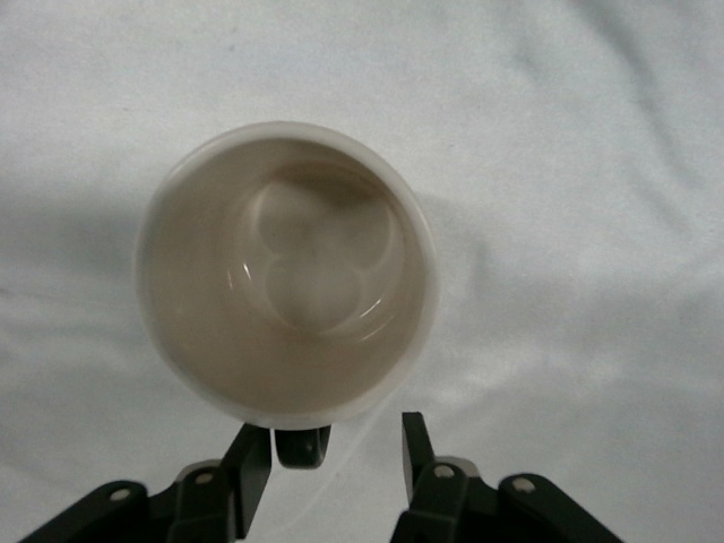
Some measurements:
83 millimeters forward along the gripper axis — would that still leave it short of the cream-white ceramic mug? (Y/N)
N

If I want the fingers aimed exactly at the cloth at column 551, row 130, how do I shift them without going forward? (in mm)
Shift it 100 millimeters to the right and 122 millimeters up.

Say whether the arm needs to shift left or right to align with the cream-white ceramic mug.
It's left for the cream-white ceramic mug.

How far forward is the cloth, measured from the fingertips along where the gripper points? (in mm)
Estimated 56 millimeters.

